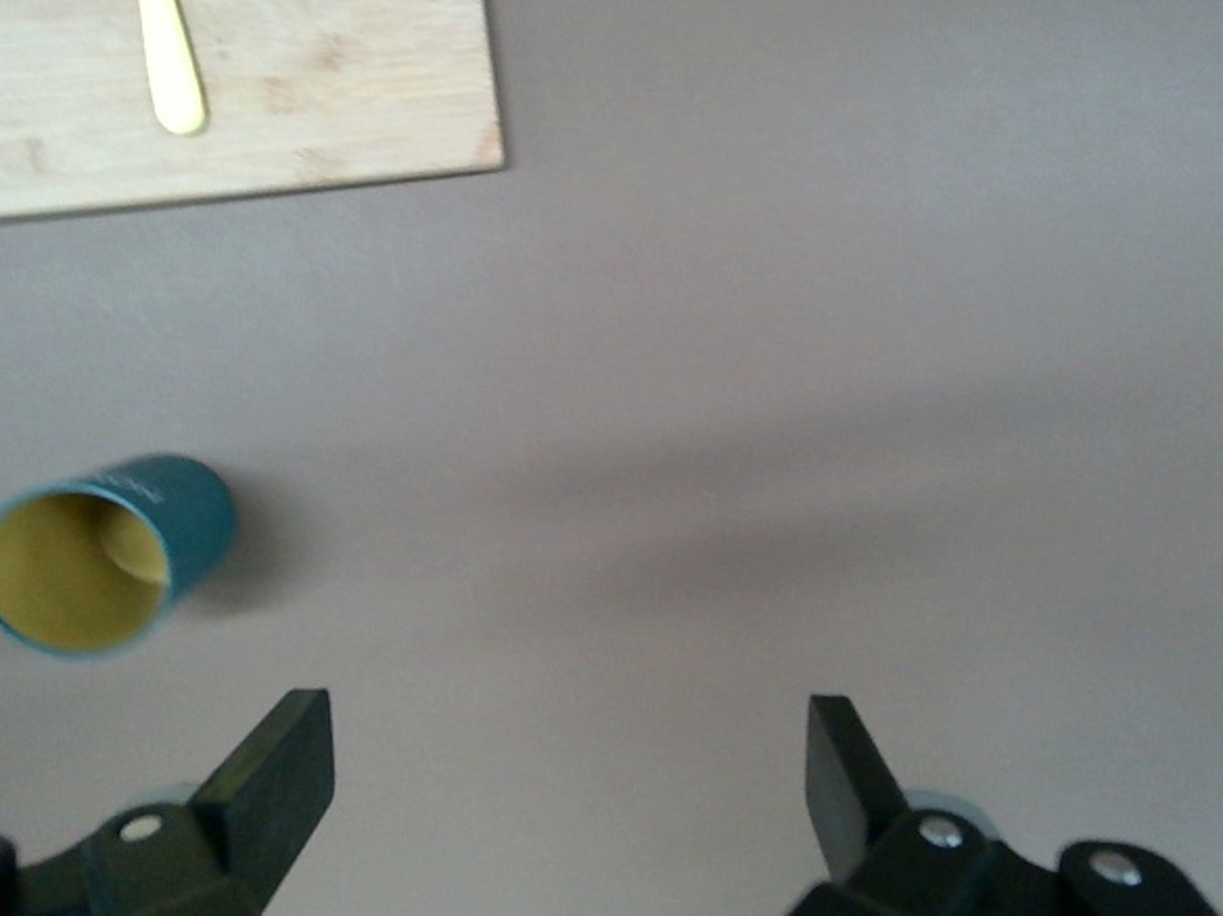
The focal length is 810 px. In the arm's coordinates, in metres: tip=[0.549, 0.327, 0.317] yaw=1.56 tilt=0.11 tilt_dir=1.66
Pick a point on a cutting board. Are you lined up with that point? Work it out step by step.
Cutting board: at (337, 26)
Going straight down, the gripper lands at: (548, 462)
Offset right in the image: about -0.106 m
Offset up in the image: about 0.238 m
Image right, in the arm's axes = (cos(yaw), sin(yaw)) = (cos(1.56), sin(1.56)) = (0.011, 1.000)
Image up, in the arm's axes = (-sin(yaw), cos(yaw)) = (-1.000, 0.011)
Move = offset right * image right + offset up * image up = -0.106 * (0.011, 1.000) + 0.238 * (-1.000, 0.011) = (-0.239, -0.103) m
Target = tip + move = (0.549, 0.327) + (-0.239, -0.103) = (0.310, 0.224) m
Distance to move = sqrt((-0.239)^2 + (-0.103)^2) = 0.260 m
Lined up (within 0.02 m)? 0.260 >= 0.02, so no
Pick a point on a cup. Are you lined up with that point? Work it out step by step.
Cup: at (80, 561)
Going straight down, the gripper lands at: (548, 462)
Offset right in the image: about -0.250 m
Offset up in the image: about -0.041 m
Image right, in the arm's axes = (cos(yaw), sin(yaw)) = (cos(1.56), sin(1.56)) = (0.011, 1.000)
Image up, in the arm's axes = (-sin(yaw), cos(yaw)) = (-1.000, 0.011)
Move = offset right * image right + offset up * image up = -0.250 * (0.011, 1.000) + (-0.041) * (-1.000, 0.011) = (0.038, -0.250) m
Target = tip + move = (0.549, 0.327) + (0.038, -0.250) = (0.587, 0.077) m
Distance to move = sqrt(0.038^2 + (-0.250)^2) = 0.253 m
Lined up (within 0.02 m)? 0.253 >= 0.02, so no
